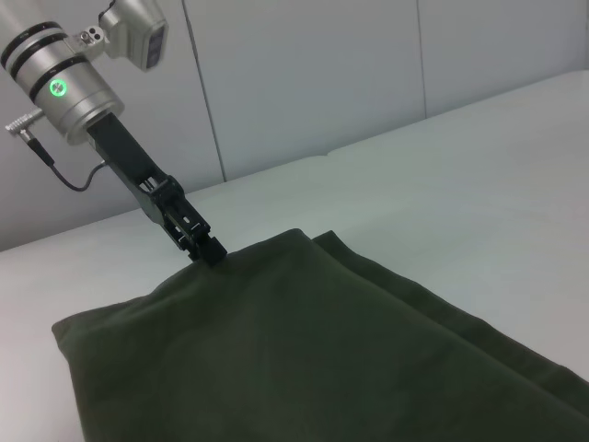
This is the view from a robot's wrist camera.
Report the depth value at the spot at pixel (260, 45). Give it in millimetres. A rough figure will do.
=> Around 809 mm.
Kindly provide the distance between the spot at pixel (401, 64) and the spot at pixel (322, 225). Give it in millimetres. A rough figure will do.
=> Around 440 mm.
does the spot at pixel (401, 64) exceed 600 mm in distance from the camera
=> Yep.
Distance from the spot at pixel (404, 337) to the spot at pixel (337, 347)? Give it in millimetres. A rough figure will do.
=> Around 46 mm.
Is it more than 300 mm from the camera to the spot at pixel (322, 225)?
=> Yep.
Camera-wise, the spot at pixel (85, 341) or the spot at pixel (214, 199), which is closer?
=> The spot at pixel (85, 341).
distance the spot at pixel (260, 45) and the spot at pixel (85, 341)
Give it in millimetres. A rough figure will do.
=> Around 524 mm.
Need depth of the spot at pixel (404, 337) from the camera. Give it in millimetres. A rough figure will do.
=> Around 378 mm.
